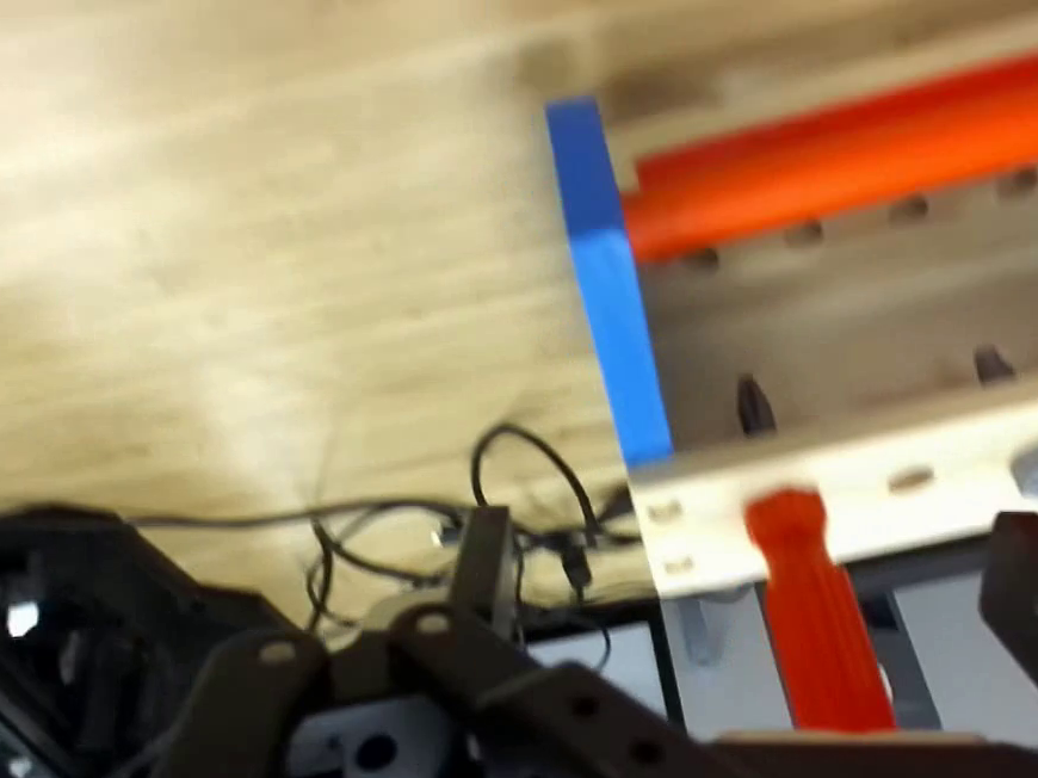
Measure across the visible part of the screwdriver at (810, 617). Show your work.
Actual size ≈ 2.6 cm
Endpoints: (769, 631), (858, 603)
Size in pixels = √((858 - 769)² + (631 - 603)²) = 93 px
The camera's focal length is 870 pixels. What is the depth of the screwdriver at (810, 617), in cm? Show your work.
Distance = focal length × actual size / size in pixels = 870 × 2.6 / 93 = 24.3 cm
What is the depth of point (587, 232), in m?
0.220
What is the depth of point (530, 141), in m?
0.297
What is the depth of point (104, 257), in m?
0.310
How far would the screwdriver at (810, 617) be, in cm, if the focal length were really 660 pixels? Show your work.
Distance = focal length × actual size / size in pixels = 660 × 2.6 / 93 = 18.5 cm
